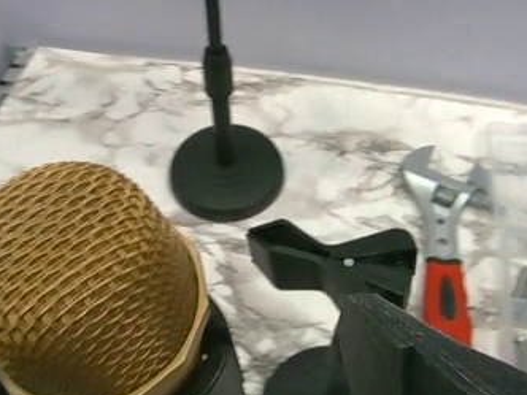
- If the gold microphone slid sideways at a constant speed, which way, left or right, would get it out of the photo sooner?
- Left
- If the robot shifts sideways to the camera's right, does it go toward or away from the gold microphone?
- Away from
